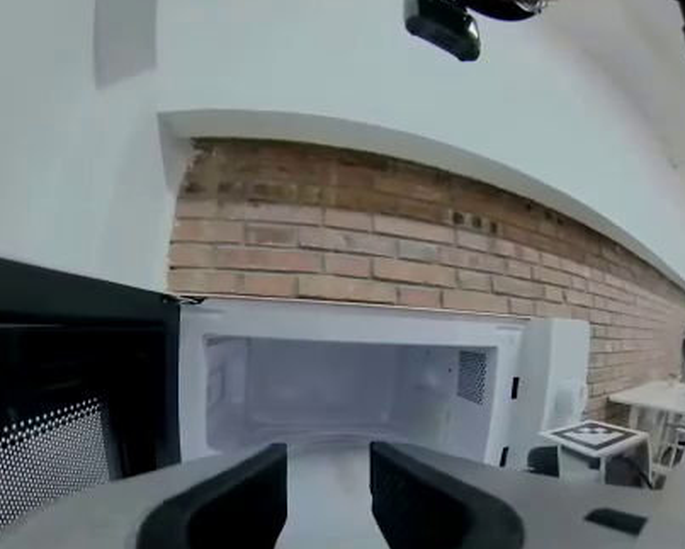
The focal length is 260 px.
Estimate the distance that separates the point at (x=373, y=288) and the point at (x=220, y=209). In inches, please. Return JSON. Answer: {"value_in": 15.9}
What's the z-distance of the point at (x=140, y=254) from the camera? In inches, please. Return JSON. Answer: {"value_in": 16.5}
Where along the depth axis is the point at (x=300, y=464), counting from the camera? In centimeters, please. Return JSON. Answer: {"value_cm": 28.4}
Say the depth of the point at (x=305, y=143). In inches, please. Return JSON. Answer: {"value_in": 25.3}
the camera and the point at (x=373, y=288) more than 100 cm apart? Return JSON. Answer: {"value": false}
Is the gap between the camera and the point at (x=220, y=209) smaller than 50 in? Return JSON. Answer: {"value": true}
